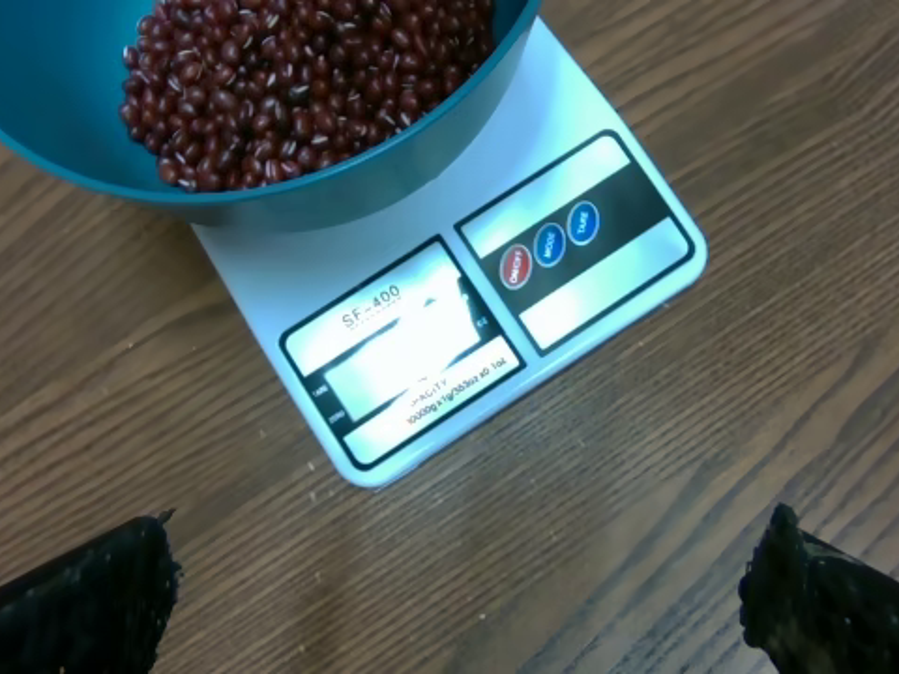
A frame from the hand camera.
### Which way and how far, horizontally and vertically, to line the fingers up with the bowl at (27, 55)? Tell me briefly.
Roughly 0.129 m left and 0.069 m up.

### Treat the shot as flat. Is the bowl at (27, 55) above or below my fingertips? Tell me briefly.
The bowl at (27, 55) appears above the fingertips in the shot.

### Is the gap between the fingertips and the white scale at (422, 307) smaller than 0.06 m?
No.

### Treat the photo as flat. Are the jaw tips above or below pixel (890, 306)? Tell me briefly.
In the photo, the jaw tips are below pixel (890, 306).

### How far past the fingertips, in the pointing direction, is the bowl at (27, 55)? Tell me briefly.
Roughly 0.122 m.

